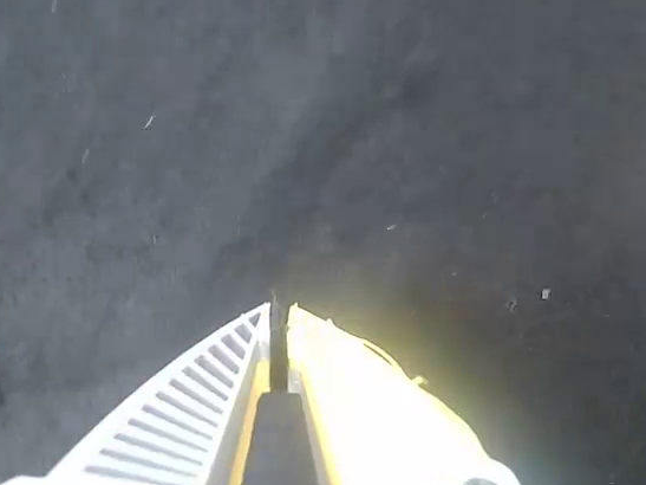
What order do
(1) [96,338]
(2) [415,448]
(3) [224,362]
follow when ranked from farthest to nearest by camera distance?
(1) [96,338] → (3) [224,362] → (2) [415,448]

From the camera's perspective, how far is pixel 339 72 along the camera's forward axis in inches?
8.14

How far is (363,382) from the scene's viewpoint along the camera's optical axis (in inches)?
3.87

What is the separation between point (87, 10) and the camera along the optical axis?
20.5 cm

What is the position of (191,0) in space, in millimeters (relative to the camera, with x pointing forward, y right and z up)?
(206, -50, 92)

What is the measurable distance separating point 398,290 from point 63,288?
0.411 feet

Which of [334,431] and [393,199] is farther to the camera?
[393,199]

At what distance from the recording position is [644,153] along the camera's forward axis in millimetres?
212

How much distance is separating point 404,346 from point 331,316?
0.030 metres

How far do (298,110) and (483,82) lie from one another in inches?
2.89

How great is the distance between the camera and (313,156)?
205 millimetres

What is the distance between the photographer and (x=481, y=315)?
0.207 meters

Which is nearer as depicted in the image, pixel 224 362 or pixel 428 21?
pixel 224 362

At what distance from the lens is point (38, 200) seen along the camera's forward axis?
0.202m

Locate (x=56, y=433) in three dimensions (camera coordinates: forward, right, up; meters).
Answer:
(0.199, -0.097, -0.069)

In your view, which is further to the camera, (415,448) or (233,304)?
(233,304)

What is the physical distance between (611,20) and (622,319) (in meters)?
0.119

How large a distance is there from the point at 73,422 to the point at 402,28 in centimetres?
19.2

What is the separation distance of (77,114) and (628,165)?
214 mm

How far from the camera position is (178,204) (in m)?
0.204

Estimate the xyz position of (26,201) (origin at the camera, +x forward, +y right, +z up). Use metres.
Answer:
(0.202, -0.110, 0.015)

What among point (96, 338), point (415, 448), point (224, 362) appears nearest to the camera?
point (415, 448)

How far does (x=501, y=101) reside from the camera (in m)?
0.209
